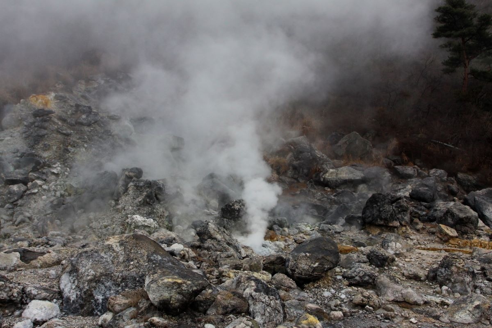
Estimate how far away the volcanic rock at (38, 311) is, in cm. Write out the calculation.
Edges: (22, 312), (60, 311)
Actual span: about 36.8 cm
Span in pixels = sqrt((60 - 22)^2 + (312 - 311)^2) = 38 px
Focal length: about 310 px
Depth = focal length * actual span / span in pixels = 310 * 36.8 / 38 = 300.2 cm
